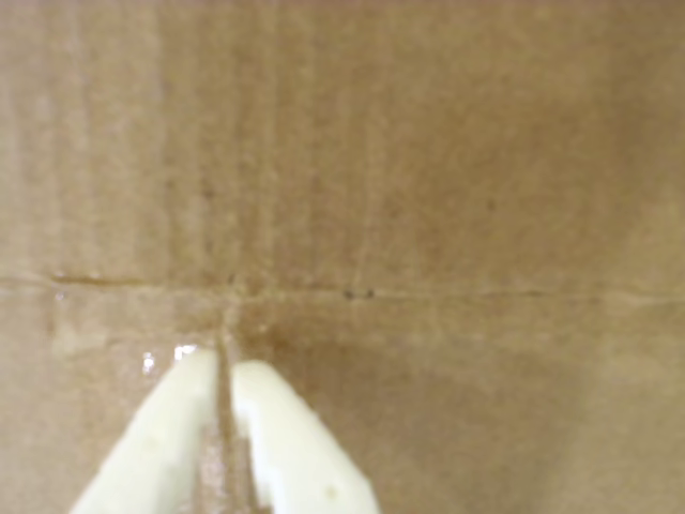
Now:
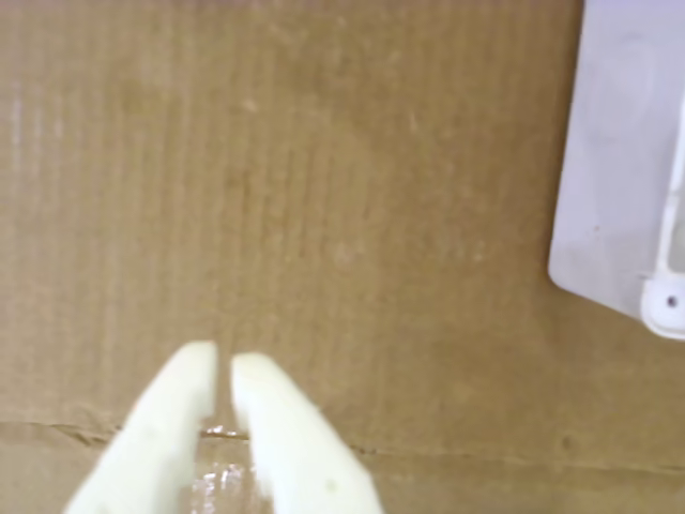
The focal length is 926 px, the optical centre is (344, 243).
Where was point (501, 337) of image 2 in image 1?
[604, 70]
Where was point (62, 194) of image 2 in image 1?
out of view
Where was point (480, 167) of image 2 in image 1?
out of view
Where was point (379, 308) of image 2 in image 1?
[364, 23]
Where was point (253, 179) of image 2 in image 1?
out of view
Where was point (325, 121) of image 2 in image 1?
out of view
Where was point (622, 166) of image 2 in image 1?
out of view
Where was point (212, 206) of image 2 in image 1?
out of view
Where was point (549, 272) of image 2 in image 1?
out of view
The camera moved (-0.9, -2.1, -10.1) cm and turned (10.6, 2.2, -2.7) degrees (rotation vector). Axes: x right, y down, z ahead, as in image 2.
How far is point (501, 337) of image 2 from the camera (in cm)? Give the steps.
Same point in image 1: (604, 70)
Lens distortion: small
With the camera's turn undone = (604, 70) rotated by (-10.6, -2.2, 2.7) degrees = (566, 255)
Disparity in y = 255 - 337 = -82 px
Pixels from centre = 255 - 243 = 12 px
Depth = (focal length * move down - pixels from centre * move ahead) / disparity = (926 * (-2.1) - 12 * (-10.1)) / (-82) = (-1944.6 - (-121.2)) / (-82) = -1823.4 / (-82) = 22.2 cm
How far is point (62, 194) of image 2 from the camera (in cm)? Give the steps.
Same point in image 1: out of view, so can't triangulate
Estimated depth ≈ 20.5 cm
